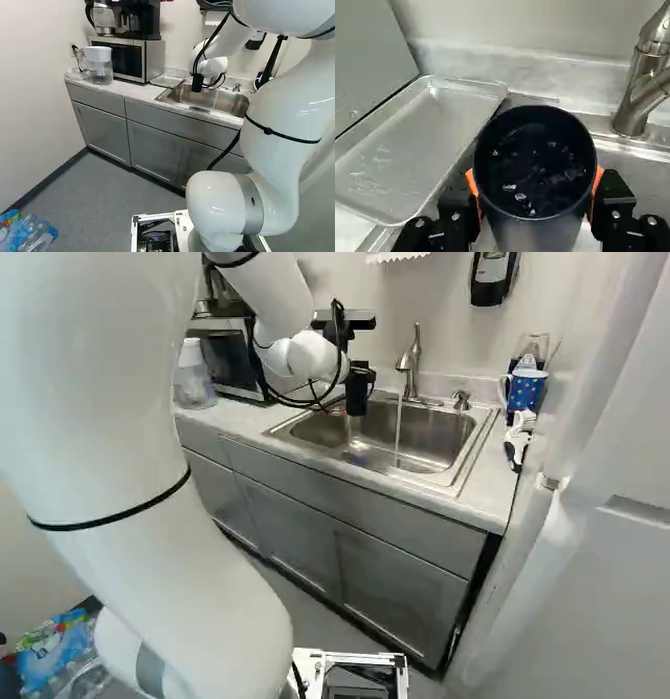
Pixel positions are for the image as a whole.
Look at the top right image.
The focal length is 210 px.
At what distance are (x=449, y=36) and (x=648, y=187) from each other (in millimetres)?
524

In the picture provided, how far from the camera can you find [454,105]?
1.609 feet

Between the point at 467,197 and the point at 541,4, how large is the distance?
1.232ft

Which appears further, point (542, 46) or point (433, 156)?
point (542, 46)

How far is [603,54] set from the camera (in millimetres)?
387

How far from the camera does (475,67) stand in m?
0.505

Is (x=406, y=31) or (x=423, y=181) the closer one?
(x=423, y=181)

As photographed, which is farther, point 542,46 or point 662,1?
point 542,46

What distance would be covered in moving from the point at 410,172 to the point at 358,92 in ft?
0.606

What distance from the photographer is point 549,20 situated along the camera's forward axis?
392mm

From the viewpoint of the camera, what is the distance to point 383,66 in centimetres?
45.5

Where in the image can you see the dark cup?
(530, 234)

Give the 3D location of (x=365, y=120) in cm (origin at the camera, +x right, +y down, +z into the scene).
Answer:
(-25.7, -1.1, 44.3)

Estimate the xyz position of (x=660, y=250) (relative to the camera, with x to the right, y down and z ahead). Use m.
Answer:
(0.076, 0.061, 0.092)

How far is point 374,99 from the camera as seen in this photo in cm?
45.3

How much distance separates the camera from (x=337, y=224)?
0.317 m

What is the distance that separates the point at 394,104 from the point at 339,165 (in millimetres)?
150

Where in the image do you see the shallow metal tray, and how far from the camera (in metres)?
(406,150), 0.409 metres

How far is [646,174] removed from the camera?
0.333 metres
